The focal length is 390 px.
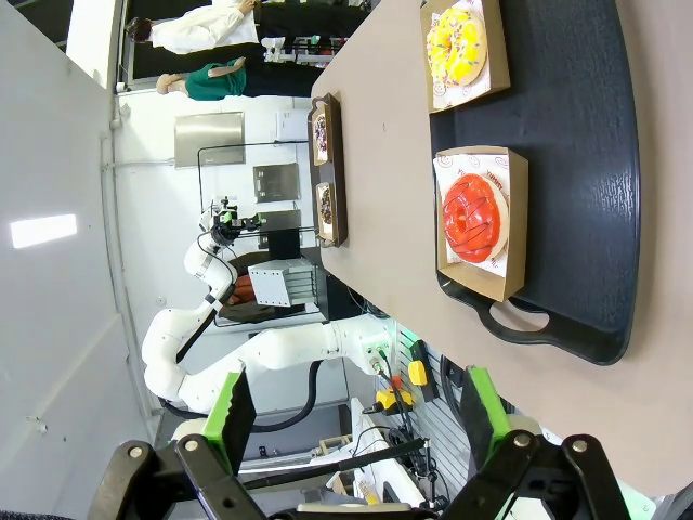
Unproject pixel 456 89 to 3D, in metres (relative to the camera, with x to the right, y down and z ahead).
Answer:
(0.119, -0.196, 0.388)

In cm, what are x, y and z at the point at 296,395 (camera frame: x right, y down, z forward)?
(-62.5, 153.8, 457.1)

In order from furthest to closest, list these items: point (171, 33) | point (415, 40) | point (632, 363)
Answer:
point (171, 33), point (415, 40), point (632, 363)

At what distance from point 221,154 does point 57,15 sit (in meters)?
2.577

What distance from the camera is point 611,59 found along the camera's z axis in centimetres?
22.1

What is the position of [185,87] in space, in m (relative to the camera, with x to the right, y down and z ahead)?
(-1.198, -1.342, 2.525)

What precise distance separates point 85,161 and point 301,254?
2352 mm

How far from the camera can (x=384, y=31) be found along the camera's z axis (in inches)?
23.66

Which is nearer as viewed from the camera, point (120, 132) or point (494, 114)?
point (494, 114)

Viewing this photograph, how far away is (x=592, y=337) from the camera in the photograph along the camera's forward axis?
27.7cm

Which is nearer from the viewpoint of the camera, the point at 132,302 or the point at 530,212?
the point at 530,212

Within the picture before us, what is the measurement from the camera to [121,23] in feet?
10.800

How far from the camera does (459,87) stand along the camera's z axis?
0.381 m

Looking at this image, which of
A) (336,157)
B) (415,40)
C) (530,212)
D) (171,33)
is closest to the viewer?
(530,212)

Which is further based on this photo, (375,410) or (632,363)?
(375,410)

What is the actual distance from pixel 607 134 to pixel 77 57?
4.669 meters

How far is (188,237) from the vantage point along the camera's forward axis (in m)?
4.072

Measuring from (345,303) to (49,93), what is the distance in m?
2.765

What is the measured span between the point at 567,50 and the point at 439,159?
19.5cm

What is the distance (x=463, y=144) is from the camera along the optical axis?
435 millimetres

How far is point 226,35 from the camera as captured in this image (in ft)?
6.599

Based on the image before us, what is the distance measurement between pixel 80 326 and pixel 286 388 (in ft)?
8.346

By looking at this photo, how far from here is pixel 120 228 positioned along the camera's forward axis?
3835mm
